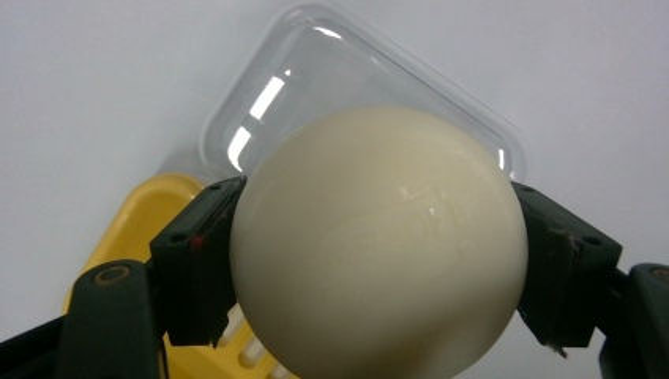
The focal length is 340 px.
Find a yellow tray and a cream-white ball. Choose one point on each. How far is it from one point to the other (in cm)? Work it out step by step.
Yellow tray: at (240, 360), depth ≈ 17.5 cm
Cream-white ball: at (379, 242), depth ≈ 6.6 cm
Difference across the image ≈ 9.6 cm
Depth difference = 17.5 - 6.6 = 10.9 cm
Straight-line distance = sqrt(difference across the image^2 + depth difference^2) = sqrt(9.6^2 + 10.9^2) = 14.5 cm
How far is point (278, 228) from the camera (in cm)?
7.1
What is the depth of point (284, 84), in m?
0.172
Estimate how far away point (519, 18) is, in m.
0.158
